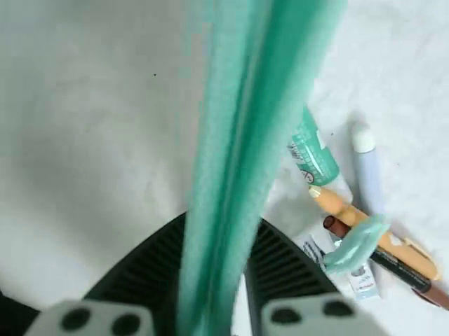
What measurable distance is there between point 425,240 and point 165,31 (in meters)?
0.225

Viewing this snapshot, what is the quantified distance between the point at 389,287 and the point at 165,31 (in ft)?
0.793

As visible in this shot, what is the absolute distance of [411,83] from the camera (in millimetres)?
178

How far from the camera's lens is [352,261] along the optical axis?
0.190m

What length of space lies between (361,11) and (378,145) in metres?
0.079

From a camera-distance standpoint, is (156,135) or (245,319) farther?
(245,319)

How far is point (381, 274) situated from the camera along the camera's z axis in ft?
0.770

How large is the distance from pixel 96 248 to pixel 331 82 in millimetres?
203

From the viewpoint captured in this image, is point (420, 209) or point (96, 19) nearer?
point (96, 19)

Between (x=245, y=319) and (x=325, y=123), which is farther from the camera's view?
(x=245, y=319)

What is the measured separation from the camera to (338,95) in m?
0.182

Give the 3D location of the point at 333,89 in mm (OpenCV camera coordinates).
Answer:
(58, -45, 180)

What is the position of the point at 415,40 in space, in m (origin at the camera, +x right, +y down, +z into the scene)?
(0.097, -0.068, 0.167)

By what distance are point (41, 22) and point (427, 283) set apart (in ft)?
0.934

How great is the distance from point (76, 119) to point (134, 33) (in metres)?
0.064

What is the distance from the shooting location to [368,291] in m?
0.237

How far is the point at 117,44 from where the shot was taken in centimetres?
17.1

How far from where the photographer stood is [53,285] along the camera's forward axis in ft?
0.853

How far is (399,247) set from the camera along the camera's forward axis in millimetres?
209

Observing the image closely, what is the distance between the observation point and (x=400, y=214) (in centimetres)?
22.2

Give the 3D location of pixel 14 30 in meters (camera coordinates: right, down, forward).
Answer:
(-0.116, -0.074, 0.169)
